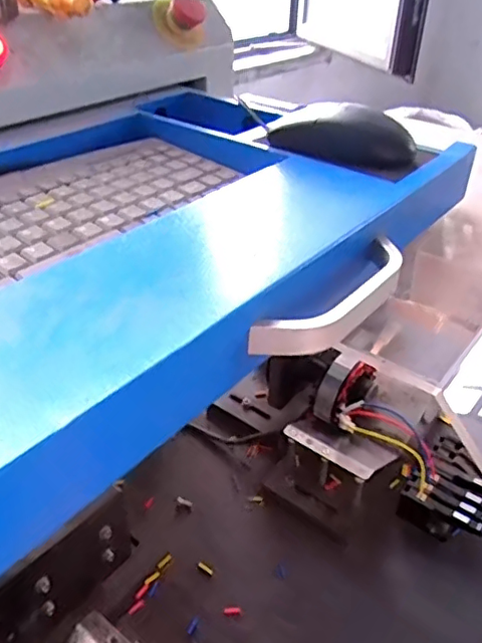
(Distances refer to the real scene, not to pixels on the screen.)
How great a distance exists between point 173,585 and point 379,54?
4.339 feet

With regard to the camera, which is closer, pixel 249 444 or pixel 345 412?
pixel 345 412

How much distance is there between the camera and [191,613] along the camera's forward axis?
0.534 metres

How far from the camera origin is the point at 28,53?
1.562ft

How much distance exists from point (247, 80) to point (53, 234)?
1.423 m

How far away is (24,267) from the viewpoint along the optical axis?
340 mm

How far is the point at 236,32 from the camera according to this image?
2061 mm

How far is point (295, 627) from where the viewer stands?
51.8cm

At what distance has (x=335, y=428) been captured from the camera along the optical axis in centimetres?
64.7

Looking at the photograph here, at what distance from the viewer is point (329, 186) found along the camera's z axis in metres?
0.445

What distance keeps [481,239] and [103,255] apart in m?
1.419

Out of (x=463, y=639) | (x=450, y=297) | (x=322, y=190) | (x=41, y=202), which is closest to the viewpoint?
(x=41, y=202)

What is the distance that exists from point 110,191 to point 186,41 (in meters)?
0.272

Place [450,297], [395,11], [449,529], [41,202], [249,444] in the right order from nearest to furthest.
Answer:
[41,202], [449,529], [249,444], [395,11], [450,297]

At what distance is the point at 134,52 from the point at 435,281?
127.4cm

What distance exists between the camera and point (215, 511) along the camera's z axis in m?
0.623

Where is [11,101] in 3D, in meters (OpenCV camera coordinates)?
(-0.183, -0.175, 0.462)

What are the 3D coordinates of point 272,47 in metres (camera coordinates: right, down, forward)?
(0.094, -0.816, 1.738)

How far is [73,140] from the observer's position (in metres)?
0.486

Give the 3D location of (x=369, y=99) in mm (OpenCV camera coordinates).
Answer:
(405, -701, 1853)

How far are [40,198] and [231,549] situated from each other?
38.1 centimetres

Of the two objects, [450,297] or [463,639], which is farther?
[450,297]

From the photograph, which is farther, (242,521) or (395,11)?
(395,11)
